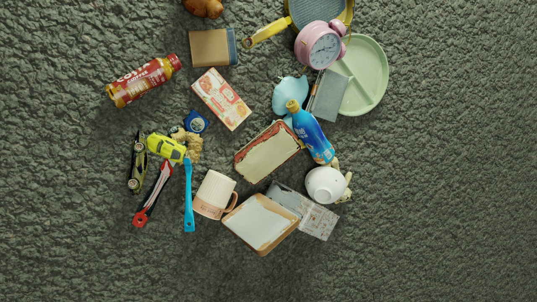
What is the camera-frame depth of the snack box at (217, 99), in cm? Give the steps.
Edge pixels: (200, 76), (242, 122)
Real size parallel to the image plane ≈ 15.5 cm
Size in the image = √((242 - 200)² + (122 - 76)²) = 62 px
Focal length ≈ 380 px
Depth = focal length × real size / size in the image = 380 × 15.5 / 62 = 95.0 cm
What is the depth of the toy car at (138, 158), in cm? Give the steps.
Edge pixels: (142, 131), (133, 195)
Real size parallel to the image plane ≈ 15.1 cm
Size in the image = √((142 - 133)² + (195 - 131)²) = 65 px
Depth = focal length × real size / size in the image = 380 × 15.1 / 65 = 88.3 cm
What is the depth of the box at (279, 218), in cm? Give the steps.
Edge pixels: (249, 197), (326, 240)
Real size parallel to the image plane ≈ 22.4 cm
Size in the image = √((326 - 249)² + (240 - 197)²) = 88 px
Depth = focal length × real size / size in the image = 380 × 22.4 / 88 = 96.7 cm
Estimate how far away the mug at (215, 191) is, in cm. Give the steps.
Edge pixels: (227, 176), (206, 217)
Real size parallel to the image plane ≈ 11.8 cm
Size in the image = √((227 - 206)² + (217 - 176)²) = 46 px
Depth = focal length × real size / size in the image = 380 × 11.8 / 46 = 97.5 cm
